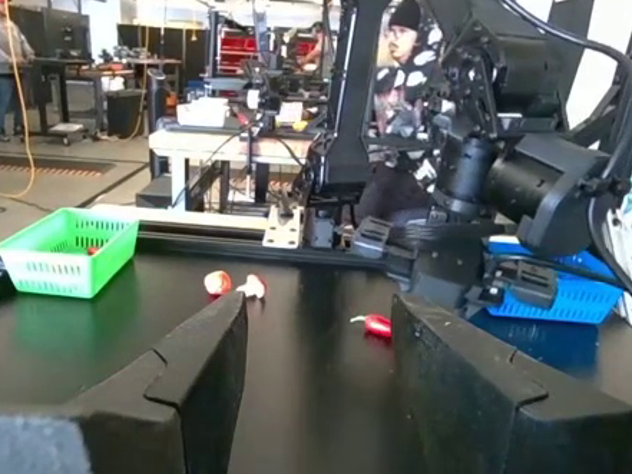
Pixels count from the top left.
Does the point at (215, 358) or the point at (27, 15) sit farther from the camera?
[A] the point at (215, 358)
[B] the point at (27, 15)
B
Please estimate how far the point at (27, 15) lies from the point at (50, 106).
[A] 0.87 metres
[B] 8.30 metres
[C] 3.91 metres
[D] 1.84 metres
A
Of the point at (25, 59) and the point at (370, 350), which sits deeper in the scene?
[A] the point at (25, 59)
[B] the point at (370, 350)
A
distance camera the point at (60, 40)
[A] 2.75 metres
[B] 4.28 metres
B
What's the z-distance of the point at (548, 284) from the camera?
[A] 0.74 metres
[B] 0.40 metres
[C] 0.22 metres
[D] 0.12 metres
B
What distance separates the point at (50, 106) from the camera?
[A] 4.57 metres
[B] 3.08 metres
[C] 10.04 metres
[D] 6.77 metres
A
